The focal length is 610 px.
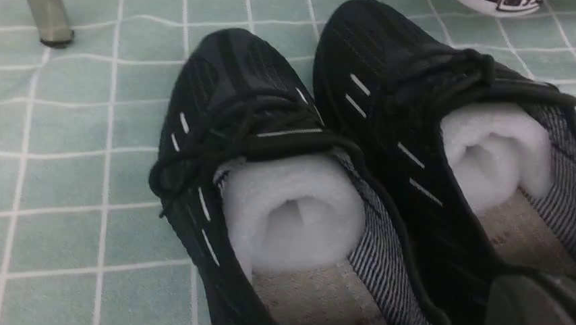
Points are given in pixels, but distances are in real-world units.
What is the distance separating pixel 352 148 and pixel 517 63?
0.782 feet

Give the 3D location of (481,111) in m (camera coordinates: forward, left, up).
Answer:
(0.294, -0.094, 0.024)

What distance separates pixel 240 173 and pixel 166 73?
18.1 cm

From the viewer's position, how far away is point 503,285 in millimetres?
109

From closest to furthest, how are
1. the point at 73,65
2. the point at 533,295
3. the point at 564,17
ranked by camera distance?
the point at 533,295 < the point at 73,65 < the point at 564,17

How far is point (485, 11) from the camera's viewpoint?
365mm

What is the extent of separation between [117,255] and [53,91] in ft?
0.440

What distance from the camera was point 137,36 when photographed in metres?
0.438

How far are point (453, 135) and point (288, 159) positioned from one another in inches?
3.30

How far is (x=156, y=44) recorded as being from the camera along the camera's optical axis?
433 millimetres

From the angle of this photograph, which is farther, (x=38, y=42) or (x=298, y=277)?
(x=38, y=42)

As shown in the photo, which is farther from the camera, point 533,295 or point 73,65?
point 73,65

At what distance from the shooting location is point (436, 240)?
291mm

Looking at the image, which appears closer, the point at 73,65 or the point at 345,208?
the point at 345,208

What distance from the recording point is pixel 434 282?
0.983ft

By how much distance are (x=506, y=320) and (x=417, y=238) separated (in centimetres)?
20.6

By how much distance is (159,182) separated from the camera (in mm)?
281

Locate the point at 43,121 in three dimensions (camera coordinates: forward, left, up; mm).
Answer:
(383, 153, 26)

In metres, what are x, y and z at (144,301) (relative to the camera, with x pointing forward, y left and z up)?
(0.312, 0.073, -0.071)

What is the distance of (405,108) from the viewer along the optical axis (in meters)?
0.313

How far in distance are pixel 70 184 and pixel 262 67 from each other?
0.130 metres

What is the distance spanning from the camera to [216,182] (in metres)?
0.257

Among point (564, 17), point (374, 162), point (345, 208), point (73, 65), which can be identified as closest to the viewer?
point (345, 208)
